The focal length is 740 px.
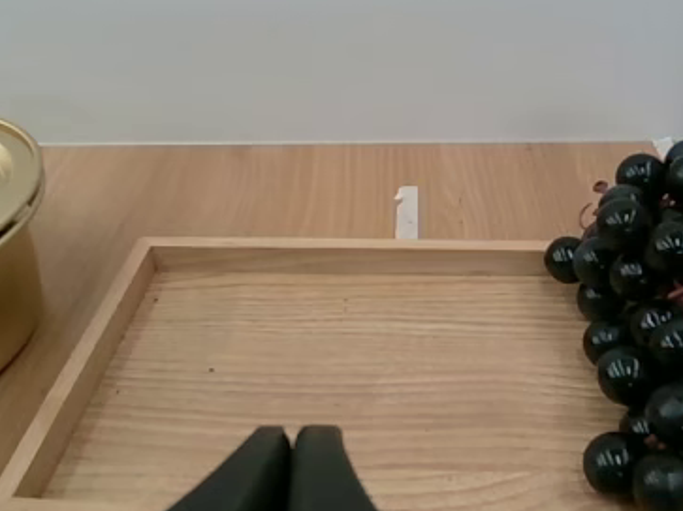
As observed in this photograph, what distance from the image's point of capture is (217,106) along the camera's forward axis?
481 millimetres

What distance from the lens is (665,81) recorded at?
0.44 meters

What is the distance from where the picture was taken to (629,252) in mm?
273

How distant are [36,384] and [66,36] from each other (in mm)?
244

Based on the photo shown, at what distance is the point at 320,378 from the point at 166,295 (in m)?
0.10

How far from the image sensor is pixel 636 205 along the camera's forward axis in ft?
0.90

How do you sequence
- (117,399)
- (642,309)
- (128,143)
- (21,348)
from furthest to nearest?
1. (128,143)
2. (21,348)
3. (117,399)
4. (642,309)

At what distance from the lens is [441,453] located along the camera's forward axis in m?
0.26

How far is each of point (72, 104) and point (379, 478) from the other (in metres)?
0.35

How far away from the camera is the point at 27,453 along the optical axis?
0.26 meters

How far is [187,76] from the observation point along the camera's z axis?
1.548 ft

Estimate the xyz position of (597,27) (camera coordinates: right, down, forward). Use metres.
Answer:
(0.153, -0.137, 0.429)

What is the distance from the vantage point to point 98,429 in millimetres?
282

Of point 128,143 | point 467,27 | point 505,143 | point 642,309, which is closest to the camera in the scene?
point 642,309

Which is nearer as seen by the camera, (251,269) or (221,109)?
(251,269)

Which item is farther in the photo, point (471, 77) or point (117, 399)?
point (471, 77)

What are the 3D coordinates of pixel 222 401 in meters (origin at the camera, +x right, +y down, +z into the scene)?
(-0.046, 0.057, 0.290)

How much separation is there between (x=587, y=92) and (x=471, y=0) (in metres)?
0.10

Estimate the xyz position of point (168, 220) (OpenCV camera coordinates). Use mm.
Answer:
(-98, -20, 421)

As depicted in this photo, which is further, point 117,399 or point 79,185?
point 79,185

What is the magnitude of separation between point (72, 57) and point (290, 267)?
229 mm

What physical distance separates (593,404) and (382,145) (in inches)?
9.93

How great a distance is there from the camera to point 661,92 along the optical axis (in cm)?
44.8
